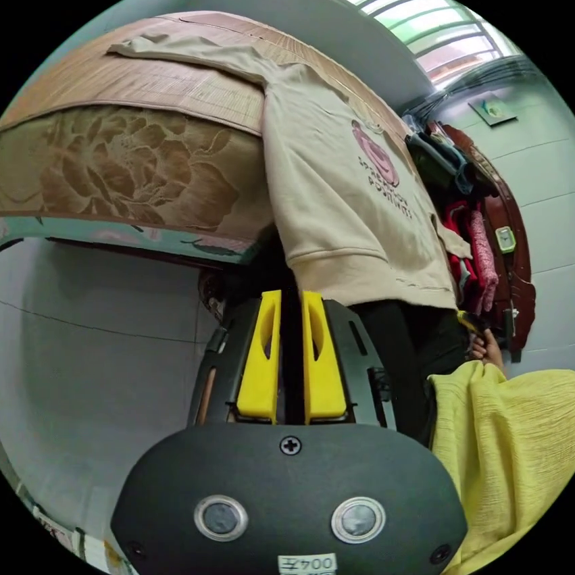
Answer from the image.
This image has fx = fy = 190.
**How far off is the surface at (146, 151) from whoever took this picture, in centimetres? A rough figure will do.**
approx. 18cm

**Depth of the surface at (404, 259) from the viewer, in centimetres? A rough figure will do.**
approx. 45cm

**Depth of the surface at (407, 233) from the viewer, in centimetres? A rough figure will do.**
approx. 44cm

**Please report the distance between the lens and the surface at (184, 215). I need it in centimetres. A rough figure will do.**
approx. 32cm

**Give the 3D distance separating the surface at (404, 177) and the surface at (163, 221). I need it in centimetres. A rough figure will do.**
approx. 81cm

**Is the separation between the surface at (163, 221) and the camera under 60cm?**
yes

